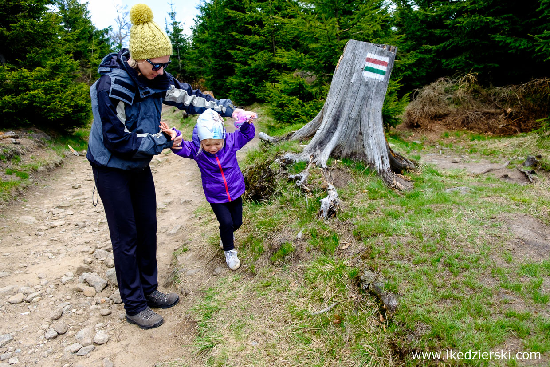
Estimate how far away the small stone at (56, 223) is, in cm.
560.2
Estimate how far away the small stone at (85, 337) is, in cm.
311.5
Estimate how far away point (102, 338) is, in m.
3.094
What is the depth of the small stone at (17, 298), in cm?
352.3
